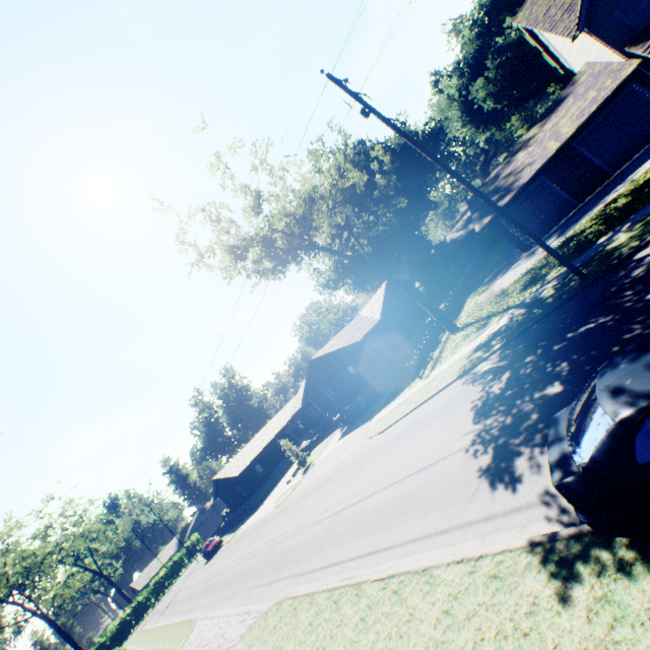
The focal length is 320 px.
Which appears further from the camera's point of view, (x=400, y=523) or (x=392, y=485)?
(x=392, y=485)

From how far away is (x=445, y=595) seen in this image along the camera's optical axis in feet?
19.1

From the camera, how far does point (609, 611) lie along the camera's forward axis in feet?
12.2

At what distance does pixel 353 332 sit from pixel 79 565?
74.8 meters

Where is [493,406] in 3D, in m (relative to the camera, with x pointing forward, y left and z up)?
(9.89, -5.12, -2.49)

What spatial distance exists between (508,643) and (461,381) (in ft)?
34.0

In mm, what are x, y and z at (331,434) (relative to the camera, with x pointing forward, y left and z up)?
(35000, -711, -11758)

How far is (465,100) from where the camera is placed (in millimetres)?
52344

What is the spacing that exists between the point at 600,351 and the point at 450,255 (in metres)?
46.9

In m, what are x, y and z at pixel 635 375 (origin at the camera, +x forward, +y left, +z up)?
(3.81, -3.64, -0.59)

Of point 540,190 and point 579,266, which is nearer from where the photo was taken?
point 579,266

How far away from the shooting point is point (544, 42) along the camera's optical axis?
23250 millimetres

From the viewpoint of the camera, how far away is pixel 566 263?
36.8 ft

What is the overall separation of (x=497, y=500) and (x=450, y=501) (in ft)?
5.16

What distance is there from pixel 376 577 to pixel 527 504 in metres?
4.30

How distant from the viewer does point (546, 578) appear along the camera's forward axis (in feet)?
15.0

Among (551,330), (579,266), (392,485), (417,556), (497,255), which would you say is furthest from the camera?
(497,255)

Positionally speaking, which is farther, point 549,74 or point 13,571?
point 549,74

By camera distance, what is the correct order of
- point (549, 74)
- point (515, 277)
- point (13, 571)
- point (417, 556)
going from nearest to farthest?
point (417, 556)
point (515, 277)
point (13, 571)
point (549, 74)

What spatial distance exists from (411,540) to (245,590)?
44.9 ft

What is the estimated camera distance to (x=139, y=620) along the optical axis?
5381 cm

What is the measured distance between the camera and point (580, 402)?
15.2 ft

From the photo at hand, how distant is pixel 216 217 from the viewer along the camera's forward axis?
20.4m
